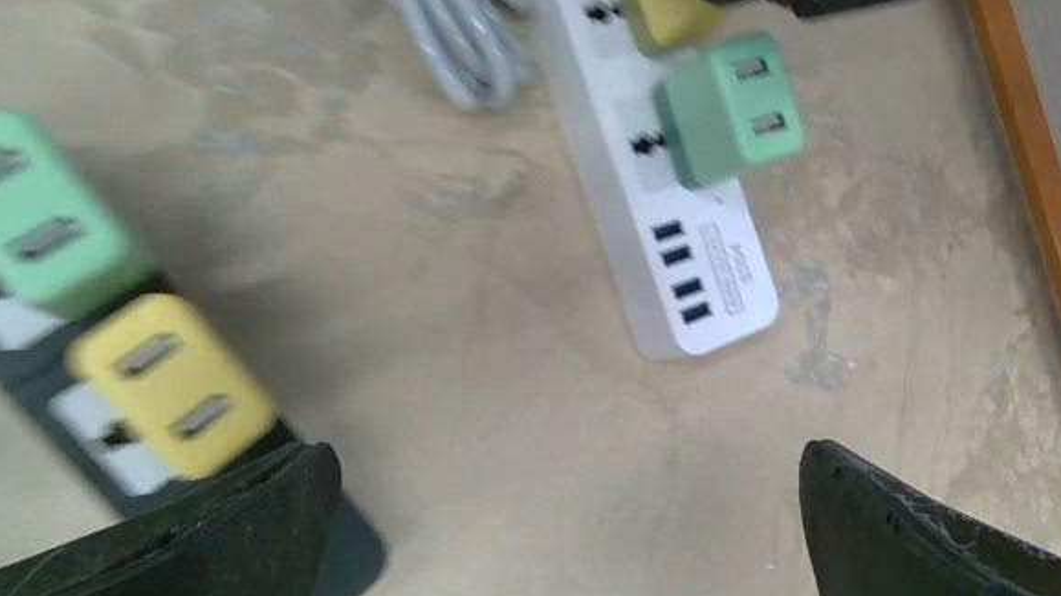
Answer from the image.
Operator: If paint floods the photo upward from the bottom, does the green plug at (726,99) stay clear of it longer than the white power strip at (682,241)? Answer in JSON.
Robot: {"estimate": "yes"}
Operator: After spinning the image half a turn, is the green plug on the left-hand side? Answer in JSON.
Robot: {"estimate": "yes"}
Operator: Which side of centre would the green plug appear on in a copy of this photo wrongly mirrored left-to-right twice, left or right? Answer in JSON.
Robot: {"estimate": "right"}
